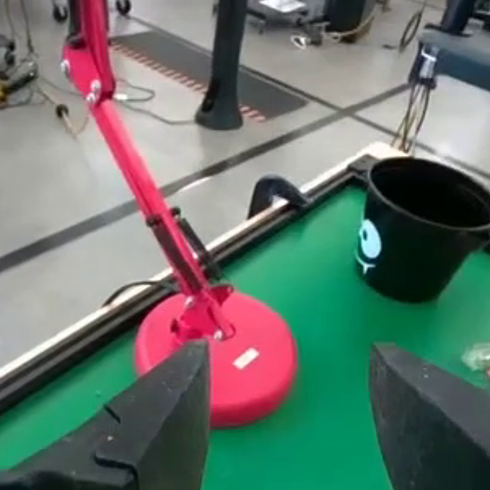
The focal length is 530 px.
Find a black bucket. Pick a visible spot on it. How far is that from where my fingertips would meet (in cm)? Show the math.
Where the fingertips would meet: at (293, 364), depth ≈ 11.0 cm
Black bucket: at (399, 266), depth ≈ 56.6 cm
Forward = object depth - fingertip depth = 56.6 - 11.0 = 45.6 cm
Right of the fingertips ≈ 15.7 cm
Down from the fingertips ≈ -2.6 cm
Straight-line distance = sqrt(forward^2 + right^2 + down^2) = sqrt(45.6^2 + 15.7^2 + (-2.6)^2) = 48.3 cm
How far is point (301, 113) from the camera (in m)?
3.09
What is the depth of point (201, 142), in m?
2.65
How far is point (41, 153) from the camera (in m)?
2.36
